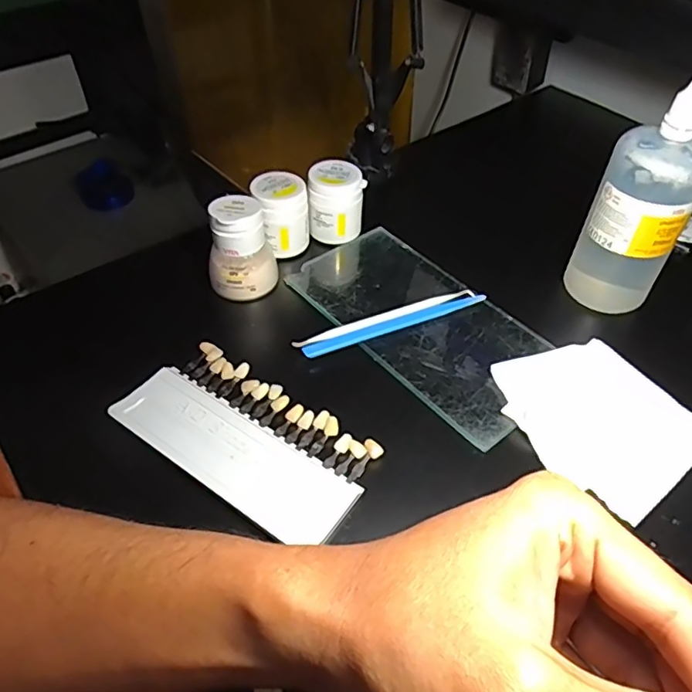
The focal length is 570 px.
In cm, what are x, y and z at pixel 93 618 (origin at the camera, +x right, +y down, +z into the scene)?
(-8.8, 9.5, 19.9)

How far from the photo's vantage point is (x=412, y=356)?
0.382 meters

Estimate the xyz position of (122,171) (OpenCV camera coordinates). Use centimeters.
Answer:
(-32.0, -25.1, 81.6)

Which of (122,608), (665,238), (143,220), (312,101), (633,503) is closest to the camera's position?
(122,608)

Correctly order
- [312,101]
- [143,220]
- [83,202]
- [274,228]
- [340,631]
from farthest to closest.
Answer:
[143,220] → [83,202] → [312,101] → [274,228] → [340,631]

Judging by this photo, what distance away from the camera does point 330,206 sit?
44.0cm

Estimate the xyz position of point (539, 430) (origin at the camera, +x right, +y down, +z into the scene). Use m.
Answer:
(0.117, 0.051, 0.343)

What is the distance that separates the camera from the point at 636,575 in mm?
161

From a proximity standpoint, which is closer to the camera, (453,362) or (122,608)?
(122,608)

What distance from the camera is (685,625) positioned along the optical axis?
15.4cm

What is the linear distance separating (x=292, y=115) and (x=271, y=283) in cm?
31.4

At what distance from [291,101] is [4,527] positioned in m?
0.542

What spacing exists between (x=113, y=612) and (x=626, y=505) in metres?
0.262

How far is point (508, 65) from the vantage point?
2.170 feet

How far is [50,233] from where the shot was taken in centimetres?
82.0

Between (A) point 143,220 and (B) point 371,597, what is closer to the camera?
(B) point 371,597

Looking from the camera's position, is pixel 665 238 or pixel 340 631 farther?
pixel 665 238

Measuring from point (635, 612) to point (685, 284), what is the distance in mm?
333

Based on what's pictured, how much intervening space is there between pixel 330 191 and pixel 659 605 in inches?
13.75

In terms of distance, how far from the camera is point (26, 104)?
0.900 m

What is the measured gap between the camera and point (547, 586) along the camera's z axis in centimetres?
16.4

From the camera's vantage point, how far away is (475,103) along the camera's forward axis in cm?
73.1

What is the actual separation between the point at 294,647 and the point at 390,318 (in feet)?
0.838
